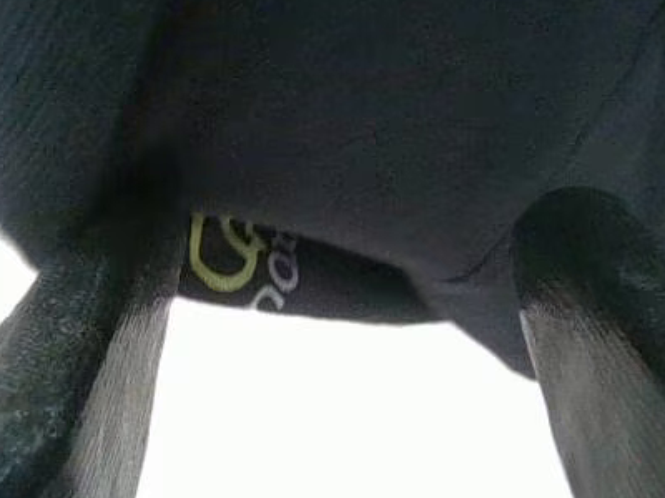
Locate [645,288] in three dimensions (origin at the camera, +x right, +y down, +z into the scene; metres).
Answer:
(0.033, 0.004, 0.073)

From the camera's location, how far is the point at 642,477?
68mm

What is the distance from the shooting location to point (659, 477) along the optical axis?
0.066 metres

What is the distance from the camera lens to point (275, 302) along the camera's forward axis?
0.412 ft

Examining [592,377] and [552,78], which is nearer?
[592,377]

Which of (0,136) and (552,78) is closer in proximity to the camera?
(0,136)

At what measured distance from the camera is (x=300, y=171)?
0.097m

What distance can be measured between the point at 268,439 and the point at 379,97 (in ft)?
2.321

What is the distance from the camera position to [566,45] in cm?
10.2

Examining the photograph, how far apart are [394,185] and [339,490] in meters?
0.666

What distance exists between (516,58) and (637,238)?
0.109 feet

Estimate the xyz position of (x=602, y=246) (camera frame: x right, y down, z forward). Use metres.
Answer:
(0.032, 0.000, 0.082)

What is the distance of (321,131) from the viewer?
0.093m

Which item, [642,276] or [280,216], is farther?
[280,216]

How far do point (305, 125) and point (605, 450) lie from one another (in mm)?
53

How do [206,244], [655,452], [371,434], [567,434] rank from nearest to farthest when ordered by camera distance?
1. [655,452]
2. [567,434]
3. [206,244]
4. [371,434]

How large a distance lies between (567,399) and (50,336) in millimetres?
60

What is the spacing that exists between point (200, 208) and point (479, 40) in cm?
4.8

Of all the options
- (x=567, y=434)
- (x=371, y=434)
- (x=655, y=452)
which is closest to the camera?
(x=655, y=452)

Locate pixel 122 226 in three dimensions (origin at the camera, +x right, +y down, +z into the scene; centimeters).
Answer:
(-2.5, -0.3, 7.8)

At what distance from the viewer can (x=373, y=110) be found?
94mm

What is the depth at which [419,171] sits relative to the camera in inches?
4.06

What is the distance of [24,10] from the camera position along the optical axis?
6.1cm
